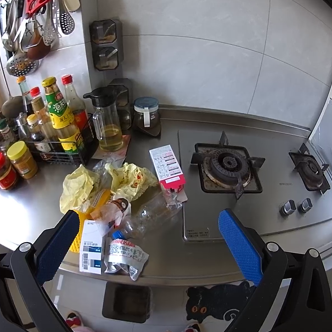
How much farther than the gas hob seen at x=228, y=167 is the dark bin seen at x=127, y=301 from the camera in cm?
Approximately 18.3 centimetres
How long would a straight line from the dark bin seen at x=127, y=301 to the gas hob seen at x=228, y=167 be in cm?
Approximately 79.1 centimetres
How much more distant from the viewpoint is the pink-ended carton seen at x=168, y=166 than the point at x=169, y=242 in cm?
Approximately 6.4 centimetres
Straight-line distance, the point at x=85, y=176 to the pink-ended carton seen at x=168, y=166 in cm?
Approximately 19.5 centimetres
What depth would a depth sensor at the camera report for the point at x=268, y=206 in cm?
Approximately 40.9 centimetres
